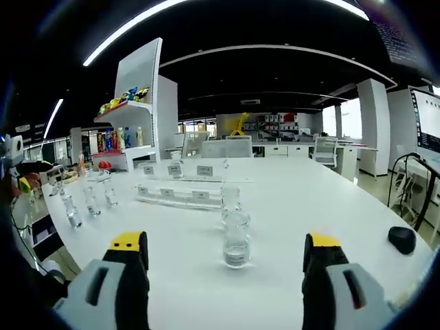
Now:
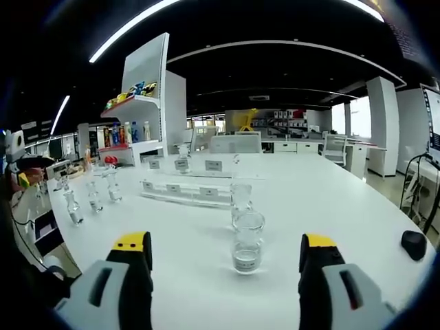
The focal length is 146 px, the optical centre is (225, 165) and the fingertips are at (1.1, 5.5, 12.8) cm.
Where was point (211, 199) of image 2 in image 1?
[203, 201]
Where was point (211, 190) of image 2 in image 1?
[203, 194]
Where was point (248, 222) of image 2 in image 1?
[235, 219]
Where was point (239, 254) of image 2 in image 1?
[229, 250]
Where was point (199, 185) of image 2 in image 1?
[192, 189]
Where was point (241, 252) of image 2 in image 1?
[231, 248]
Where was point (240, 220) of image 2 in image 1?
[228, 218]
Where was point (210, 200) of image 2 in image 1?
[202, 203]
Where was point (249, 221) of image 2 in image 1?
[236, 218]
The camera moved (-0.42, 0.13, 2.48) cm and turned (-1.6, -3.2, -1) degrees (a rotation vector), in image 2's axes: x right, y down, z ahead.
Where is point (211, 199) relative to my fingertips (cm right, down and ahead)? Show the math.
Match in image 1: (203, 201)
Lens distortion: small
With the camera's turn undone = (203, 201) rotated by (1.6, 3.2, 1) degrees = (211, 196)
Parallax in y = 196 - 199 = -3 px, too small to triangulate
Depth: about 37.6 cm
Right of the camera: about -3.8 cm
Down from the camera: about 8.8 cm
From the fingertips = (right, down, depth) - fingertips = (-3.8, 8.8, 37.6) - (1.1, 5.5, 12.8) = (-4.9, 3.3, 24.8) cm
Between the fingers? no
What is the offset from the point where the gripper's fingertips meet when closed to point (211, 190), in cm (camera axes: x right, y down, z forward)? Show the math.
Match in image 1: (203, 194)
Lens distortion: small
With the camera's turn undone = (203, 194) rotated by (1.6, 3.2, 1) degrees = (211, 189)
Parallax in y = 189 - 190 = -1 px, too small to triangulate
Depth: about 37.3 cm
Right of the camera: about -3.8 cm
Down from the camera: about 6.5 cm
From the fingertips = (right, down, depth) - fingertips = (-3.8, 6.5, 37.3) - (1.1, 5.5, 12.8) = (-4.9, 1.0, 24.5) cm
Between the fingers? no
